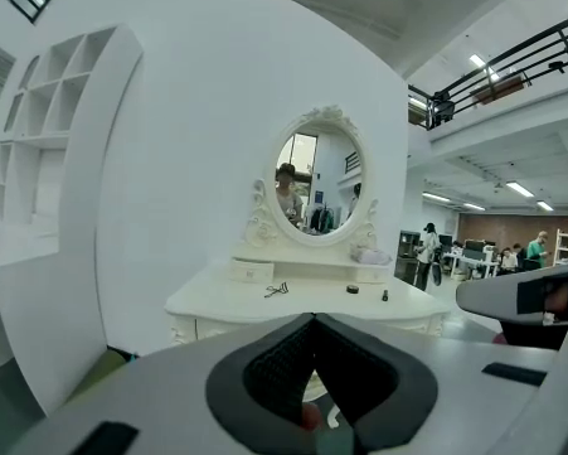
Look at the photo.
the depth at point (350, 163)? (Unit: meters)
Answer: 0.92
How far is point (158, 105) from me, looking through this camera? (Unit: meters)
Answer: 0.81
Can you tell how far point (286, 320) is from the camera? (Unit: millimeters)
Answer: 99
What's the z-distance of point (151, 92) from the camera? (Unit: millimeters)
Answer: 796
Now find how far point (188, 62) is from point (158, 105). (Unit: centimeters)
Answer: 29
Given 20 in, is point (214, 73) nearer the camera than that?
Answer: No
